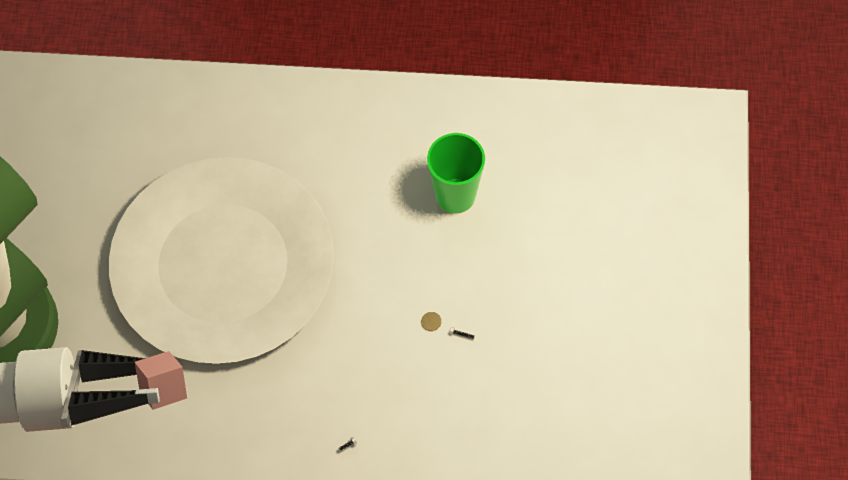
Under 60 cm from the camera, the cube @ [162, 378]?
Nope

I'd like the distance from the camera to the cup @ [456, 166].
205 cm

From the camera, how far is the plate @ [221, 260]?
203 cm

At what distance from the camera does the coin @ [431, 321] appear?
200 cm

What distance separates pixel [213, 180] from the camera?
207 cm

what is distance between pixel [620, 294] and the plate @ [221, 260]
46 cm

